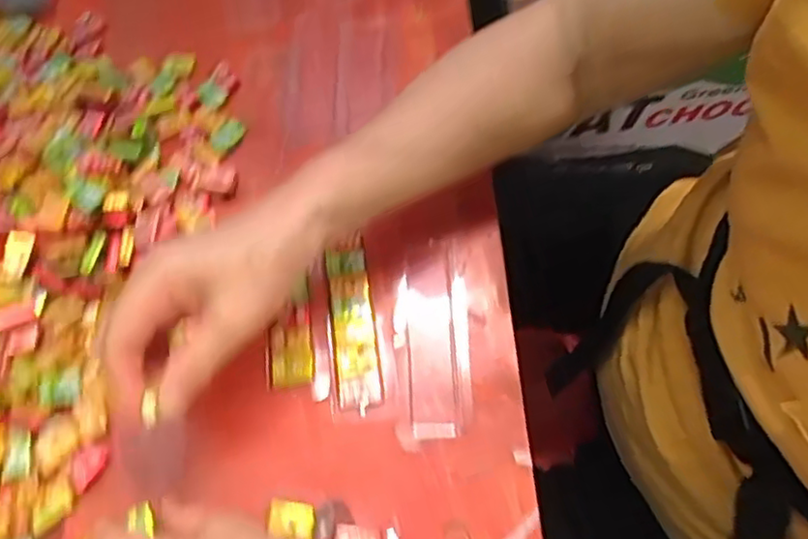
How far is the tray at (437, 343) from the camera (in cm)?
42.3
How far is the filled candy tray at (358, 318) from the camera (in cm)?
42.5
